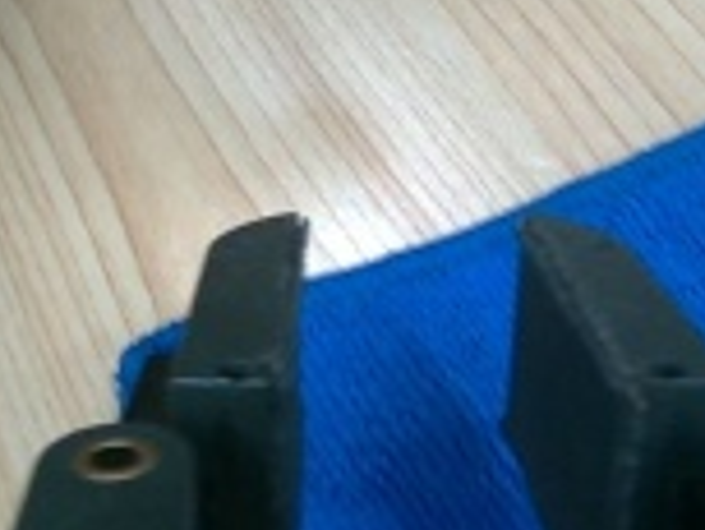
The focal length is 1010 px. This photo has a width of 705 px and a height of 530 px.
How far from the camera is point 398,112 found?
0.168 metres

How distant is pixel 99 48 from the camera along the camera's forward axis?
0.570ft

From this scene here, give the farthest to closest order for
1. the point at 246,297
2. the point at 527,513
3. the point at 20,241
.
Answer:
the point at 20,241, the point at 527,513, the point at 246,297

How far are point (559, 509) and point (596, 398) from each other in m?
0.015

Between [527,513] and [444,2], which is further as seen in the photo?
[444,2]

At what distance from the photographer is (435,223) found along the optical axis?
0.517ft

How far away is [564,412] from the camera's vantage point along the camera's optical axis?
0.291 feet

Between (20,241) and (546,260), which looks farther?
(20,241)

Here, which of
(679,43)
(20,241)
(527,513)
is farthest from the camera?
(679,43)

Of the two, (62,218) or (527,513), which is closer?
(527,513)

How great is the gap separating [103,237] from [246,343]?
83 millimetres

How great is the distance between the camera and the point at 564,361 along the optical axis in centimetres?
8.9

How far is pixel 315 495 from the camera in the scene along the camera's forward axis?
136 mm

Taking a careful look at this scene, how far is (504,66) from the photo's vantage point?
17.3cm

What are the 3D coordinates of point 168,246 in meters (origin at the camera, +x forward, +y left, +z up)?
(0.155, 0.029, 0.003)

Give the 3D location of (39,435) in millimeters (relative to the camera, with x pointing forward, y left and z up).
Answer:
(141, 44, -24)

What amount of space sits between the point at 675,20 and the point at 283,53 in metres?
0.070

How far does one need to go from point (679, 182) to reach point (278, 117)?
6.6cm

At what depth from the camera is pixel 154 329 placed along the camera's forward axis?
14.7 centimetres

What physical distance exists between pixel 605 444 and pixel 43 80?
126mm

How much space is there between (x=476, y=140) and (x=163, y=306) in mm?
58

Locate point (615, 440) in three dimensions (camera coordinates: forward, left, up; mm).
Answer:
(77, -20, -13)

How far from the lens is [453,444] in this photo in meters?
0.139
